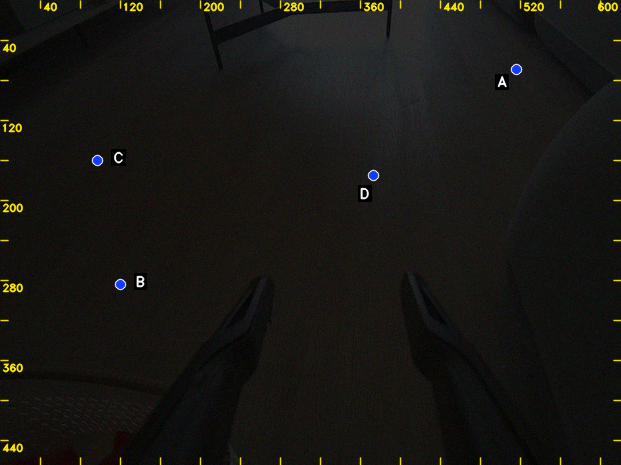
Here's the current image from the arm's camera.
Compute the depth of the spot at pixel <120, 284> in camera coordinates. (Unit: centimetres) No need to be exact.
55 centimeters
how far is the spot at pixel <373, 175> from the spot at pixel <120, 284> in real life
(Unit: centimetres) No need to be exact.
51 centimeters
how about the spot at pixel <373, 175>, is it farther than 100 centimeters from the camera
No
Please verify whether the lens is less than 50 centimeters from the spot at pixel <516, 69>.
No
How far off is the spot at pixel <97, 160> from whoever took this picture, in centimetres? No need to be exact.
82 centimeters
